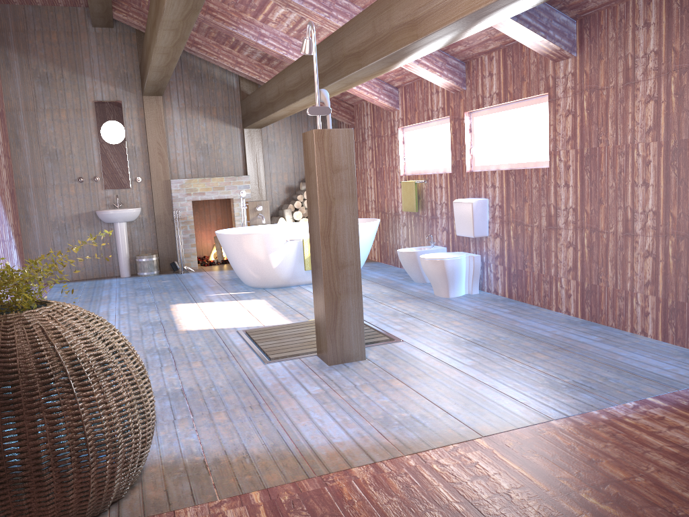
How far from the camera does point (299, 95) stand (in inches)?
237

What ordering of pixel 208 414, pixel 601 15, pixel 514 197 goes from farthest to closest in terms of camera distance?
1. pixel 514 197
2. pixel 601 15
3. pixel 208 414

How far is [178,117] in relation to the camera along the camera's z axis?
335 inches

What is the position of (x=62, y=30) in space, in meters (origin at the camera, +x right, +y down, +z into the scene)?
(-3.72, -3.01, 7.88)

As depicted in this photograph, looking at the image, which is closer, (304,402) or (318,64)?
(304,402)

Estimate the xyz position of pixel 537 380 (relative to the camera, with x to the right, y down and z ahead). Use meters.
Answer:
(1.07, 0.68, 3.32)

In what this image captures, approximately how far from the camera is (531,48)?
4.47 metres

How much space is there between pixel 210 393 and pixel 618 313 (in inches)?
112

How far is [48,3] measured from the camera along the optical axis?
7.68 m

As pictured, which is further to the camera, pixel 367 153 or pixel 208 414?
pixel 367 153

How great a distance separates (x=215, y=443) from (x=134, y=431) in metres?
0.58

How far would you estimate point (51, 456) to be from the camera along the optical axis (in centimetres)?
197

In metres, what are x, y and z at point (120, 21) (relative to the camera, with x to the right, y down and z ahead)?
(-2.88, -3.05, 7.67)

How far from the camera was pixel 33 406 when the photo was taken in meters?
1.96

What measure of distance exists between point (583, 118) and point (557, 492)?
303 centimetres

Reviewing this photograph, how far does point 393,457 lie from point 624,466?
90cm

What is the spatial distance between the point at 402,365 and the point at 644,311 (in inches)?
67.4

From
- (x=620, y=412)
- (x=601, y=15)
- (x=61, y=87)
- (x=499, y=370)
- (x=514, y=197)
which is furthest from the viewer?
(x=61, y=87)

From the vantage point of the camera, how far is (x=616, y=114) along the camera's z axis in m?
4.06

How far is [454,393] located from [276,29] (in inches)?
194

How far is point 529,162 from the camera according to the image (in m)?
5.09

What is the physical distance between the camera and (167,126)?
27.8 feet

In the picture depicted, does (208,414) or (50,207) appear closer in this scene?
(208,414)
